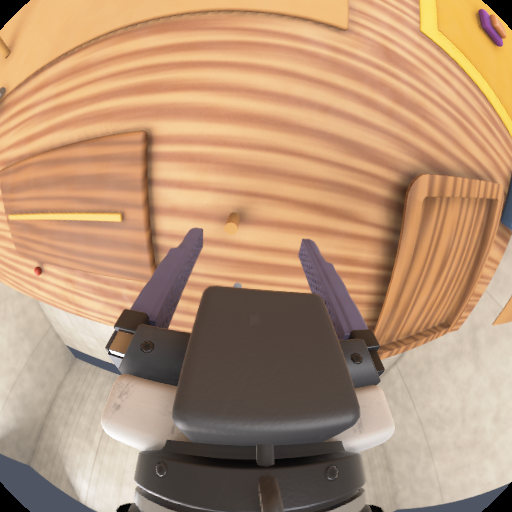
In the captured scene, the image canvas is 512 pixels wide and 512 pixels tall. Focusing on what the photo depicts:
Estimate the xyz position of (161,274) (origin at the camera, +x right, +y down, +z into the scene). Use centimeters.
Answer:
(-5.0, 1.0, 10.1)

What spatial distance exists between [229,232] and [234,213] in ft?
0.090

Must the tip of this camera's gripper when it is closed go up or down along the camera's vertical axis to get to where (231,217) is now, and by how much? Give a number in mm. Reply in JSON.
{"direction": "up", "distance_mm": 25}

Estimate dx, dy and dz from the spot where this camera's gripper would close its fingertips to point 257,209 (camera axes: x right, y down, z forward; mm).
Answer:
(5, -35, 34)

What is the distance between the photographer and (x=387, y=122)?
15.1cm

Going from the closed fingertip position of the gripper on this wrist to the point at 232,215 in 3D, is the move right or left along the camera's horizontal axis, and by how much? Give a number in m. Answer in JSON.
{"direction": "left", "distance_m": 0.019}

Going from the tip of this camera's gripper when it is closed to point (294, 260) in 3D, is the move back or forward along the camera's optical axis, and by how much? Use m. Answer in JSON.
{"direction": "forward", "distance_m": 0.064}

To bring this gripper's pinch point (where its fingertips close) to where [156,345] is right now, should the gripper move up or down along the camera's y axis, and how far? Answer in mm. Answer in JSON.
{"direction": "down", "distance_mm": 39}

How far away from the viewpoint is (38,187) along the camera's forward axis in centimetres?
15.8

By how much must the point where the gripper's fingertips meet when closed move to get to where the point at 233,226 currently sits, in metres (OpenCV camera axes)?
(-0.017, -0.015, 0.011)

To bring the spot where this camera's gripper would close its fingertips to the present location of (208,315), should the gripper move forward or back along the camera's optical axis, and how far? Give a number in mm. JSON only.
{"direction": "back", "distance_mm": 127}

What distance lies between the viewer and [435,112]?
0.133 meters

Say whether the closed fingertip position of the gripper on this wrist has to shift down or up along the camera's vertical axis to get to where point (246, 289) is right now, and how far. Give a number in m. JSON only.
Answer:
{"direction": "down", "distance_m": 0.020}

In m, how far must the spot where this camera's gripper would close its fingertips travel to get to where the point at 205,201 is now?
0.070

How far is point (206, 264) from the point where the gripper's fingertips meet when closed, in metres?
0.087

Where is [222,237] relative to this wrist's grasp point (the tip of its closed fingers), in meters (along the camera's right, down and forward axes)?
(-0.033, -0.008, 0.049)

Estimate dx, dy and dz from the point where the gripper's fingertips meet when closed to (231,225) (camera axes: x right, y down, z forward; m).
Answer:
(-0.018, -0.015, 0.010)

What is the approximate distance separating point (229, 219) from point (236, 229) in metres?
0.013

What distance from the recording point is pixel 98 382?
1.703m
